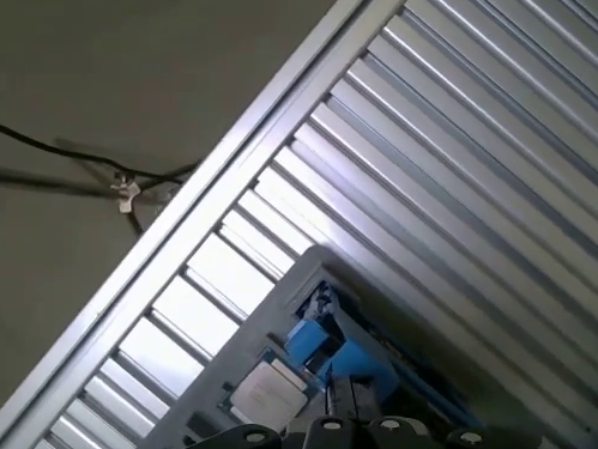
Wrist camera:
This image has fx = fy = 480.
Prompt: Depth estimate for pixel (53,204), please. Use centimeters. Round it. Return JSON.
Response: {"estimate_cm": 114}

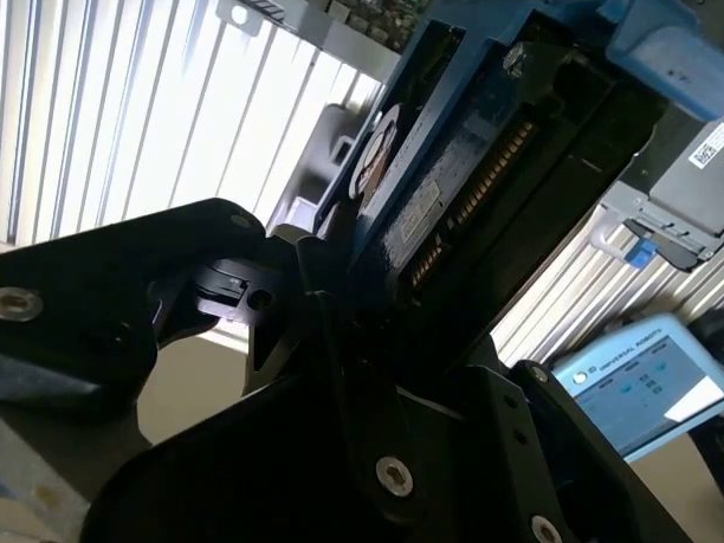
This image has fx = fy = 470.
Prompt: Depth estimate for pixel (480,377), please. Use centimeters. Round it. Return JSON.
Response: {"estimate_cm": 10}

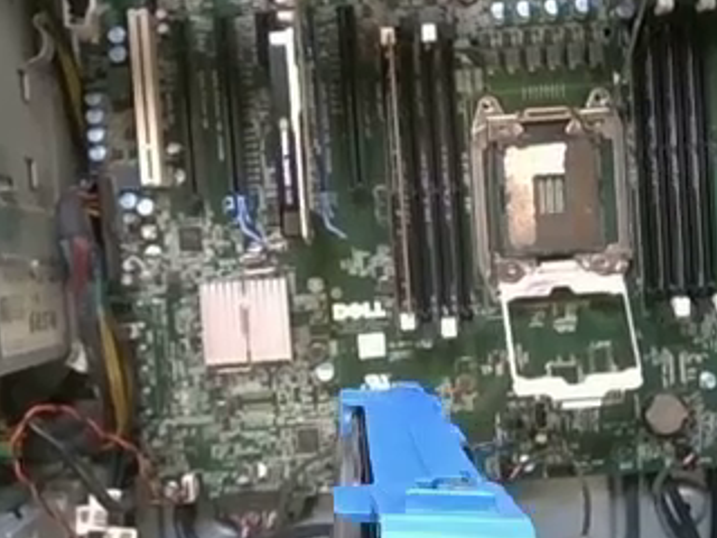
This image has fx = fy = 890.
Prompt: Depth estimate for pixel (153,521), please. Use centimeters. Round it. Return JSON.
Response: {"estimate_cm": 46}

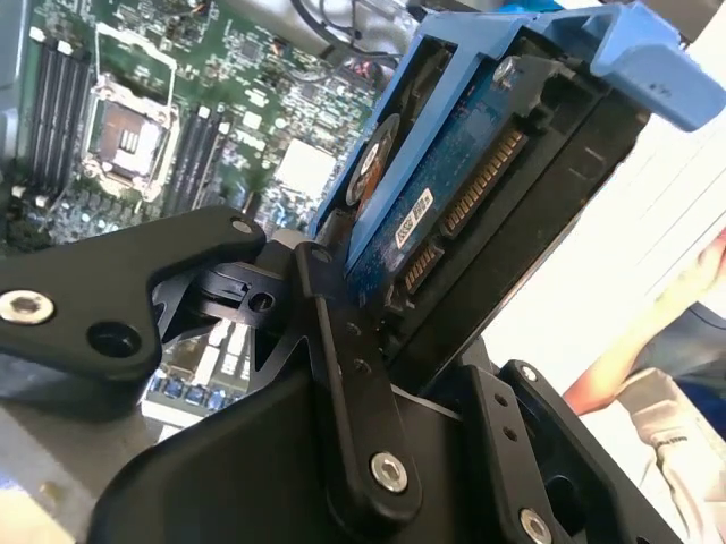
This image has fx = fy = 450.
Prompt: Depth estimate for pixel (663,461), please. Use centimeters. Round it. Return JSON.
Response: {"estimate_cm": 80}

